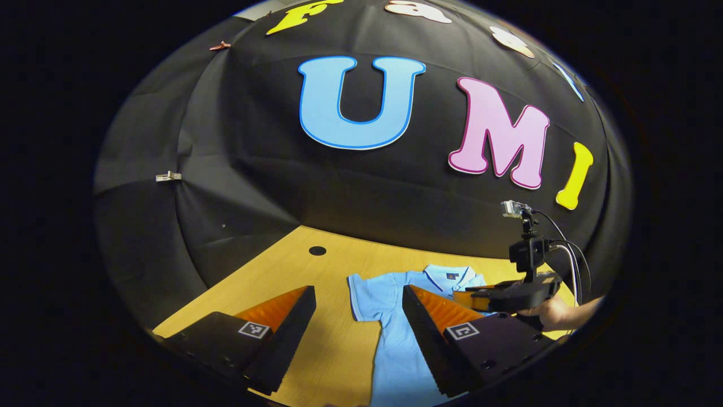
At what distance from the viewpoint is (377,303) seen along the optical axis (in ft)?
1.119

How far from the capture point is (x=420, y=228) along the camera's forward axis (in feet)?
1.688

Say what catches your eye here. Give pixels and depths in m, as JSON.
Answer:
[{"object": "spread sleeve", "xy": [367, 294], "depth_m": 0.368}]

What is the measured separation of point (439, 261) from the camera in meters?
0.501

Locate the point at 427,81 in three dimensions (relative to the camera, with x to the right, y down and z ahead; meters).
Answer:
(0.166, -0.356, 0.320)

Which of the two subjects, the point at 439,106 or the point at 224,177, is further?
the point at 224,177

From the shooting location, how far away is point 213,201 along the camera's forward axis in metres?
0.471

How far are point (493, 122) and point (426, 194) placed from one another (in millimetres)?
300

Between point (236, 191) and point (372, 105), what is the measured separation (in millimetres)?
523

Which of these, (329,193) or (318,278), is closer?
(318,278)

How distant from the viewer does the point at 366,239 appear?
1.920ft

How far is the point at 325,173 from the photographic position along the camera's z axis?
18.97 inches

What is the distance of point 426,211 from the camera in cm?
48.0

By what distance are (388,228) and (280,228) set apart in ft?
1.284

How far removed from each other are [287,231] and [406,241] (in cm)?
42.7

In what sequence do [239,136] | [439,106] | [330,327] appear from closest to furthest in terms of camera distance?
[330,327] < [439,106] < [239,136]

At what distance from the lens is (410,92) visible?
342 millimetres

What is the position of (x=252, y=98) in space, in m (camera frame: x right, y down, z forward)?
(-0.338, -0.386, 0.389)
